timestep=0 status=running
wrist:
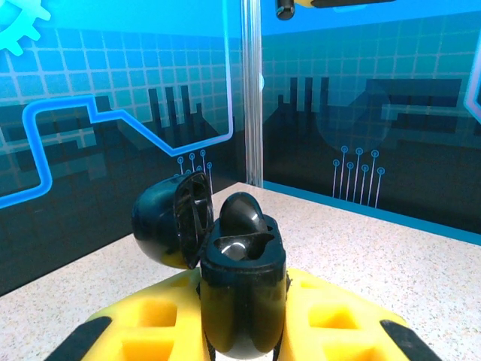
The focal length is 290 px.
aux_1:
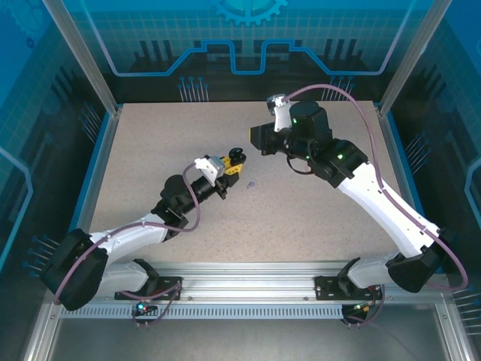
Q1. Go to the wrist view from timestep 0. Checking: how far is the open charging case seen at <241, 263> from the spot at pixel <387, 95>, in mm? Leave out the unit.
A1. 682

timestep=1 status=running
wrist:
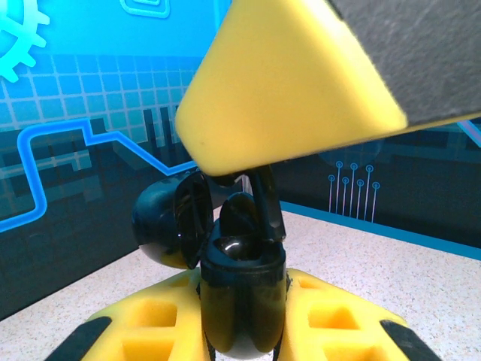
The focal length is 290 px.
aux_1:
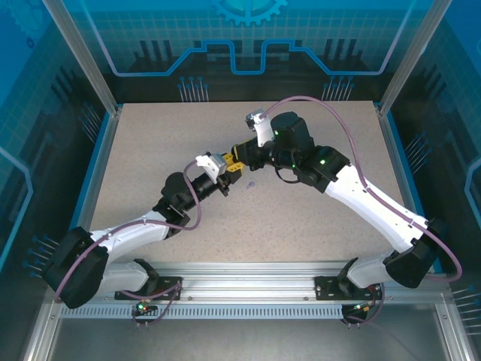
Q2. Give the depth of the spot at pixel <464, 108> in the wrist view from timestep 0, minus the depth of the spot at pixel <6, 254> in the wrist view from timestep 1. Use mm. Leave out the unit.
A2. 85

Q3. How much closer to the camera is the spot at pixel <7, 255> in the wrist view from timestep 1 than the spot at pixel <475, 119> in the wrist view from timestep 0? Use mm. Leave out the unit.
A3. 78

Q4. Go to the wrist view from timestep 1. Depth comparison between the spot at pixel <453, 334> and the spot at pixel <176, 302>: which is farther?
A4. spot at pixel <453, 334>

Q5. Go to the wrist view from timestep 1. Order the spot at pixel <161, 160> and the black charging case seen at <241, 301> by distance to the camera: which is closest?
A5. black charging case seen at <241, 301>

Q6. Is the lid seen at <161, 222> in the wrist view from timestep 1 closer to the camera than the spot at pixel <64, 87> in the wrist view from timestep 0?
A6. Yes.

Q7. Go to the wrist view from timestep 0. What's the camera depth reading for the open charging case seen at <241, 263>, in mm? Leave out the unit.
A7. 60

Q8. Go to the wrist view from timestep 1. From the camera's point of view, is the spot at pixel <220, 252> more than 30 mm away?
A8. Yes.

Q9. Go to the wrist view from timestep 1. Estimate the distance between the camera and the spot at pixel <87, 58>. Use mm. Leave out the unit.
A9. 517

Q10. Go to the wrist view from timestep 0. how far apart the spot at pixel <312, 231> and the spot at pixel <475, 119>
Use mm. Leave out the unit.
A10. 372

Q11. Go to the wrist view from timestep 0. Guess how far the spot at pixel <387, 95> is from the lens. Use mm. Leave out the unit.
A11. 629

